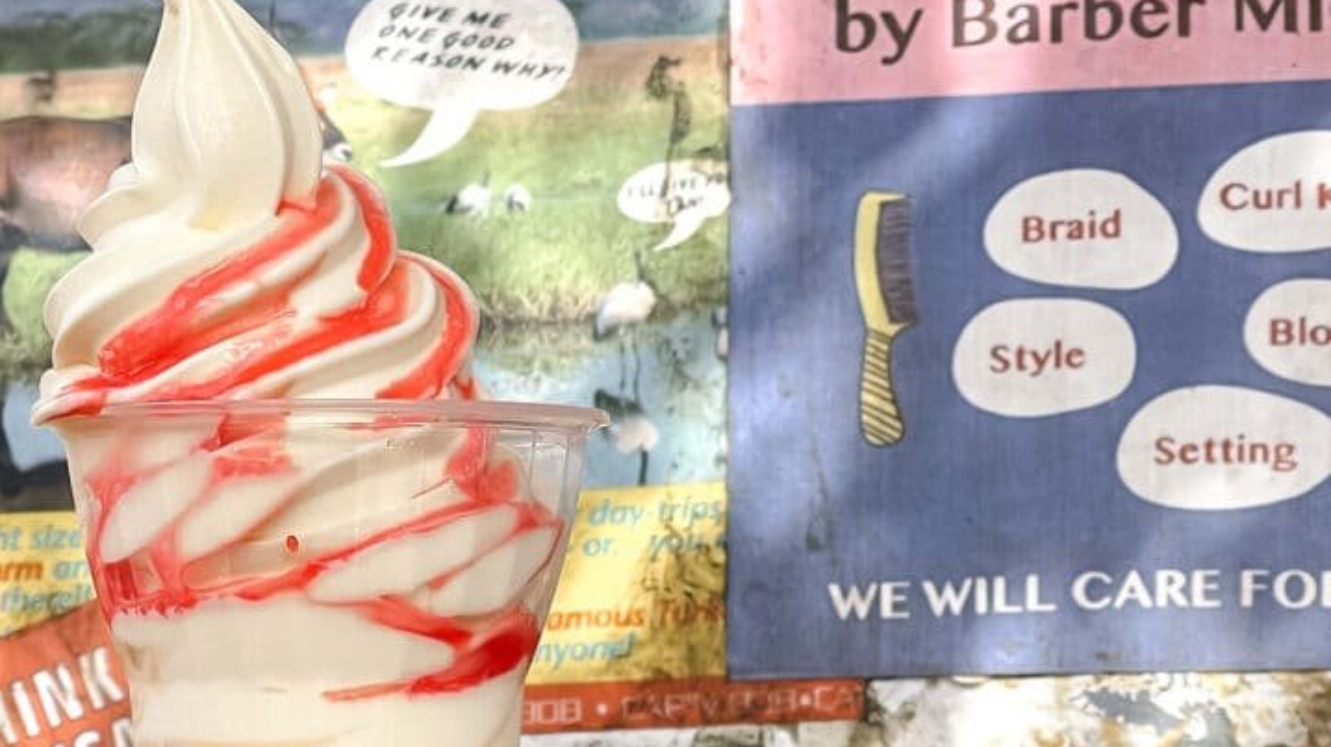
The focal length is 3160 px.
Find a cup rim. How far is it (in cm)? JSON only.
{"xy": [354, 410], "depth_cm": 51.8}
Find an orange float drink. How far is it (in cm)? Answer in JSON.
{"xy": [301, 568], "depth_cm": 52.7}
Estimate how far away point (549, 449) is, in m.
0.552
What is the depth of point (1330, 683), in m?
0.780
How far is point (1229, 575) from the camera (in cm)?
78.6
